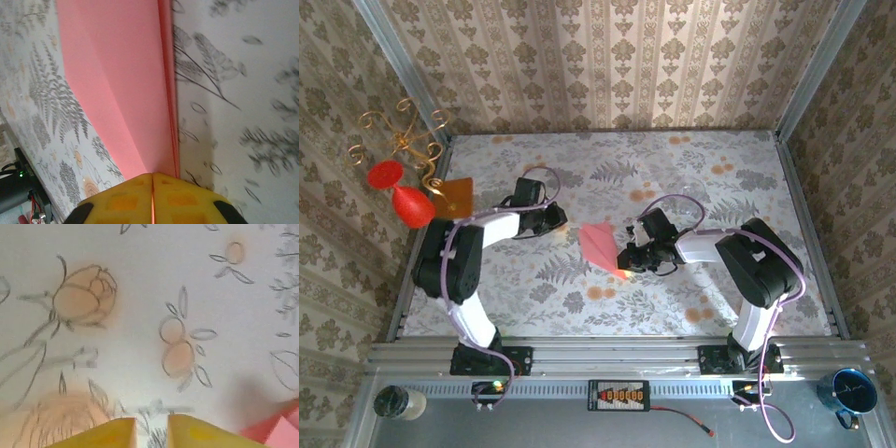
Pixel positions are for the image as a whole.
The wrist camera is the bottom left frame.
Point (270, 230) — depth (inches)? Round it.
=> 6 inches
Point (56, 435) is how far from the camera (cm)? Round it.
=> 11 centimetres
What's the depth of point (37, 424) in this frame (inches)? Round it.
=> 4 inches
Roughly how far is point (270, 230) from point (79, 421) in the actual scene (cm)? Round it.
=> 10 centimetres
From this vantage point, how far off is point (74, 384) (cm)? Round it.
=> 11 centimetres
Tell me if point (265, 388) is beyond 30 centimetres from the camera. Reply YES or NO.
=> NO
